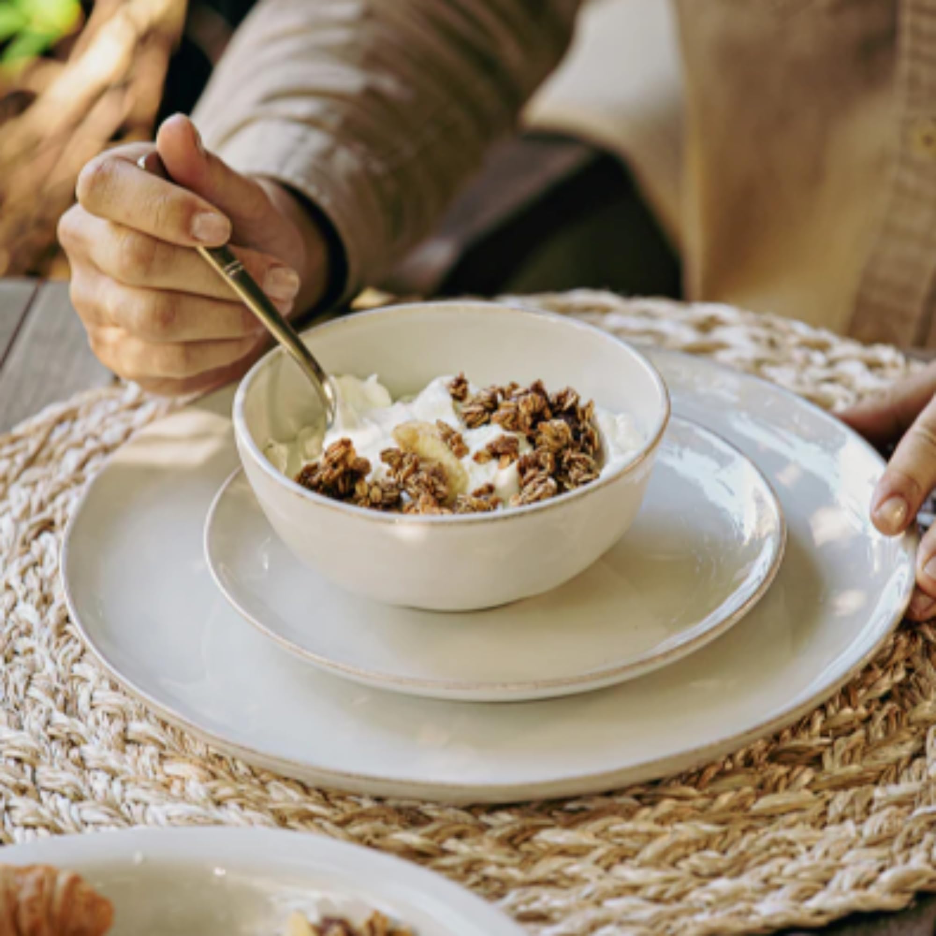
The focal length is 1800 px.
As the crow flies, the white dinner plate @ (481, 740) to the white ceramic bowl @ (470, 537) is 2.5 inches.
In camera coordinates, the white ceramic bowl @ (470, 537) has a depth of 21.9 inches.
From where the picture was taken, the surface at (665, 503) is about 25.6 inches away.
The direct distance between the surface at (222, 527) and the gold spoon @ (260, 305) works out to 3.4 inches.
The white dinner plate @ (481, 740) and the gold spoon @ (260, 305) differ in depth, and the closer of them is the white dinner plate.
